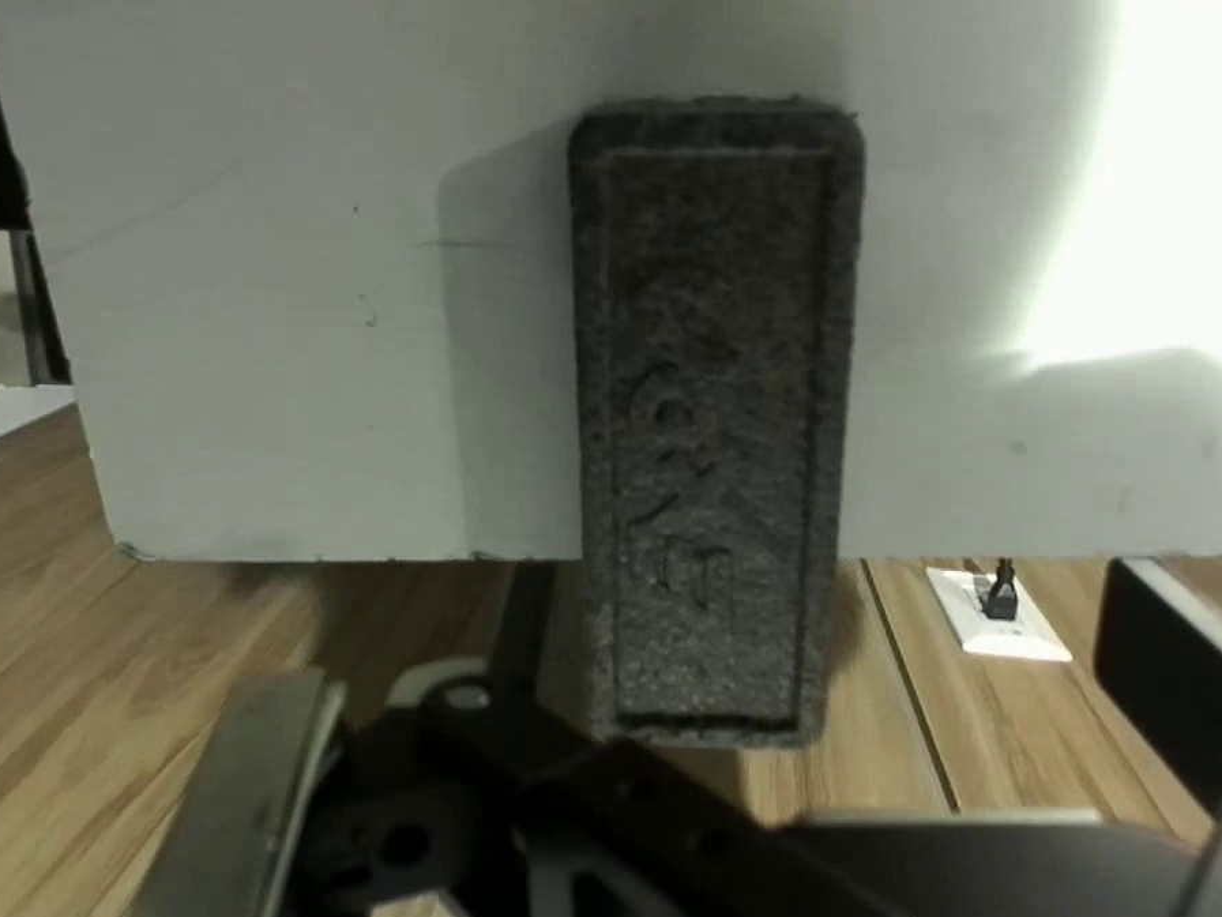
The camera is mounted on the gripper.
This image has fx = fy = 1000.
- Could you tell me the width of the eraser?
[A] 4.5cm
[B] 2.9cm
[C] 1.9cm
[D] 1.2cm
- [A]
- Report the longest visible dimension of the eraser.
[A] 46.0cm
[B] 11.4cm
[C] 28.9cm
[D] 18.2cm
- [B]
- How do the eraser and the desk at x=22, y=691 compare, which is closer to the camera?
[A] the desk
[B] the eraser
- [B]
